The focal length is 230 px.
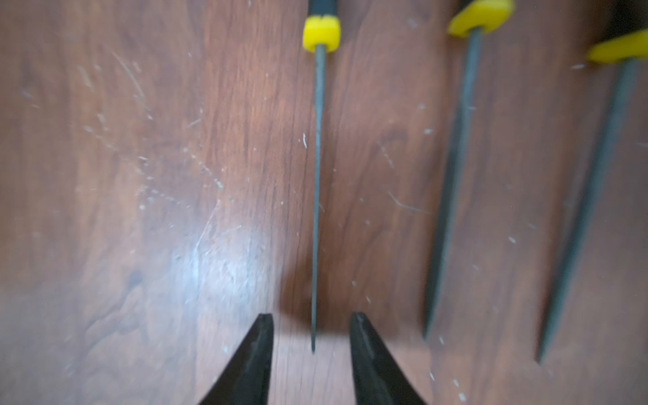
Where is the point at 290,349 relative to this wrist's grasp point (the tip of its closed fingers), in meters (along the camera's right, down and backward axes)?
(-0.012, 0.016, -0.013)

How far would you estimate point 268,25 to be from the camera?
85 millimetres

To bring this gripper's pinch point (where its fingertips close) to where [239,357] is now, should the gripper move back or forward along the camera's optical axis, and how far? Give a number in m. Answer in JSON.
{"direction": "back", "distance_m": 0.024}

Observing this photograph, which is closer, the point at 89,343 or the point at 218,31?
the point at 218,31

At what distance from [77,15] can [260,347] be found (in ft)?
0.446

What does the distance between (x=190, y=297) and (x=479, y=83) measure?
14.7cm

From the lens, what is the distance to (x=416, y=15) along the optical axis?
8.2 centimetres

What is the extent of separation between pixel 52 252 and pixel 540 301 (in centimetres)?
22.1

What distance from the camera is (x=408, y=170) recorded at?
91mm

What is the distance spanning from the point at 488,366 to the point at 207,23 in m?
0.181

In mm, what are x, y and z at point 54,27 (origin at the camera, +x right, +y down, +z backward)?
(-102, -63, -89)

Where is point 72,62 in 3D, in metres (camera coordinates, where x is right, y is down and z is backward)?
(-0.098, -0.052, -0.091)

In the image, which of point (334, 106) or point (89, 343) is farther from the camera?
point (89, 343)

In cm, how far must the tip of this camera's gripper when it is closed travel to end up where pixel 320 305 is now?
1.0

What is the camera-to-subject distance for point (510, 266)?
96 millimetres

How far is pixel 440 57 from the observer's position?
8.4 centimetres

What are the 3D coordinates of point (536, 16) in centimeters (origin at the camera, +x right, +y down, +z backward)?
(7.8, -6.0, -8.0)

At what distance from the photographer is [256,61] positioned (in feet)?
0.287

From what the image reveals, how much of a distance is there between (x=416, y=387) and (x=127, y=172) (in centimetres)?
16.0

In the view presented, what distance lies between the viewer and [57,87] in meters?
0.093

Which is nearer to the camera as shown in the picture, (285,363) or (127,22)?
(127,22)

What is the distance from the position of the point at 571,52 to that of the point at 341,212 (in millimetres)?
98

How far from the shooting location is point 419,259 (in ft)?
0.319

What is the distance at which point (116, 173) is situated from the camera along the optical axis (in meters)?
0.098

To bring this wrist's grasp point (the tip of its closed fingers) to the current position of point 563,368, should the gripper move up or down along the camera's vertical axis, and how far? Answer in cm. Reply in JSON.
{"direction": "down", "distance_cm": 2.1}
